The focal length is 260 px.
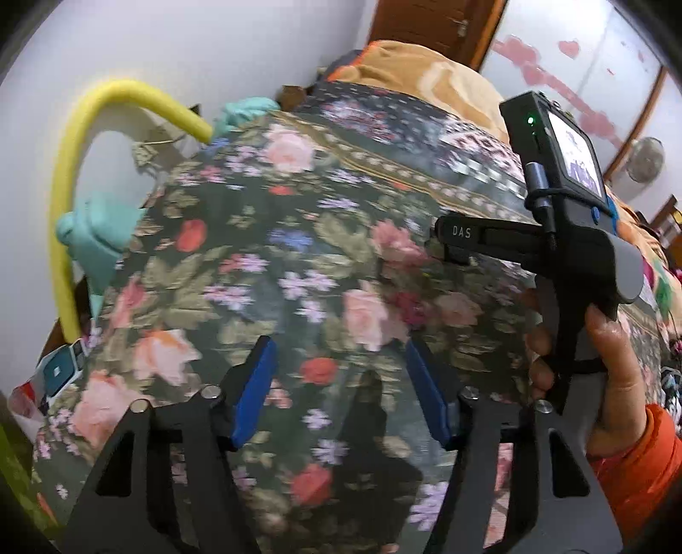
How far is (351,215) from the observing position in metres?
0.192

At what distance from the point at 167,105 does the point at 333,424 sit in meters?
0.814

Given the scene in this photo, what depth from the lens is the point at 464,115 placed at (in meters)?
0.311

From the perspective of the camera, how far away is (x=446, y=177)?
280 mm

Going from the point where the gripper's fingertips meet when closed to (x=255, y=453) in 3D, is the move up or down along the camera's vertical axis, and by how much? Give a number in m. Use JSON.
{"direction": "down", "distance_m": 0.051}

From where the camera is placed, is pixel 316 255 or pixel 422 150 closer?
pixel 316 255

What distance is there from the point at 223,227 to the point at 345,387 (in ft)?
0.427

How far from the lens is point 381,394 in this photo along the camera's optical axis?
0.130 m

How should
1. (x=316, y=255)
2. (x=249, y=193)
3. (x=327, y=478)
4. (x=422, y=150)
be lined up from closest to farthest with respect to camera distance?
(x=327, y=478)
(x=316, y=255)
(x=249, y=193)
(x=422, y=150)

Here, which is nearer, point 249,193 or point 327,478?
point 327,478

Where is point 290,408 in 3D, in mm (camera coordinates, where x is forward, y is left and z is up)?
(115, 25, -66)

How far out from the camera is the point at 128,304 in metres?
0.129

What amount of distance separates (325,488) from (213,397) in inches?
2.98

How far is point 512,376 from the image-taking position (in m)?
0.135

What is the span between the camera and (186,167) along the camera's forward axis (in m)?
0.183

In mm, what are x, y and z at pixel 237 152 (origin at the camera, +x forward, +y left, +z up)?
(203, 92, 109)

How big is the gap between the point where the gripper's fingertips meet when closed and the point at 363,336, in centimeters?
2.3

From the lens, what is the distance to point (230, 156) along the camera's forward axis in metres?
0.200

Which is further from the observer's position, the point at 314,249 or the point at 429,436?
the point at 314,249

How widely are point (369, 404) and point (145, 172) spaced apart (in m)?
0.899

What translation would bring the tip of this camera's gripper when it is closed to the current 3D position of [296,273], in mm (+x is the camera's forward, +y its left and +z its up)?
(16, 25, 35)

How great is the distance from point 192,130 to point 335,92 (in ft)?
1.925

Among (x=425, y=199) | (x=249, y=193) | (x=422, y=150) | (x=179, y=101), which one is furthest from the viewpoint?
(x=179, y=101)

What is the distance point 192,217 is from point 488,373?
0.232 metres

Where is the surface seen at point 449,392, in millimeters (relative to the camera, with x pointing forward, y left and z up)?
(72, -34, -37)

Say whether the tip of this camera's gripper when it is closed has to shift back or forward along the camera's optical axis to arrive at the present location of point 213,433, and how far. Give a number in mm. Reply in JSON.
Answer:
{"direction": "back", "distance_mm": 74}

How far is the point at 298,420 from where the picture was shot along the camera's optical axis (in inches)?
4.46
